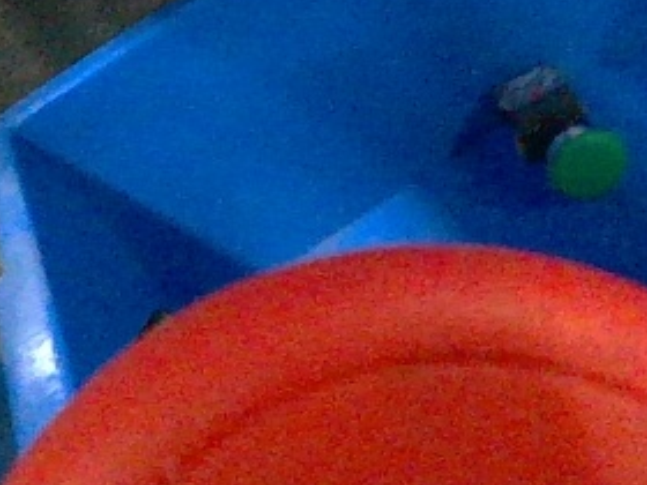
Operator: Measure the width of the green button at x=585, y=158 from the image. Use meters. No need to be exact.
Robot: Best guess: 0.04 meters.
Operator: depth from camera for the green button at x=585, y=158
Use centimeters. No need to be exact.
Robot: Its depth is about 43 centimeters.
